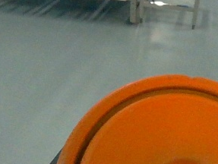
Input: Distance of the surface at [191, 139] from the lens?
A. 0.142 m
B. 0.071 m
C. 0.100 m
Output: B
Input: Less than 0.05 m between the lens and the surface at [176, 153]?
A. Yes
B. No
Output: B
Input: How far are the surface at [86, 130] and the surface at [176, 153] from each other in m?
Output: 0.022 m
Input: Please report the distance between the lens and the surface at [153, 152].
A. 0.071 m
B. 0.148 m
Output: A
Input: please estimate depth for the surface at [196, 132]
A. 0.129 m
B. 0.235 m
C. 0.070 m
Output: C
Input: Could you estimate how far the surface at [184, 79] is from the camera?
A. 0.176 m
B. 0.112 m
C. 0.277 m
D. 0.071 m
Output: D
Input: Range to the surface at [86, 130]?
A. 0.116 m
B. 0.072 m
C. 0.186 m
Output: B
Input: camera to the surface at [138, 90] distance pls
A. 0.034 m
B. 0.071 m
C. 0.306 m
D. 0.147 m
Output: B
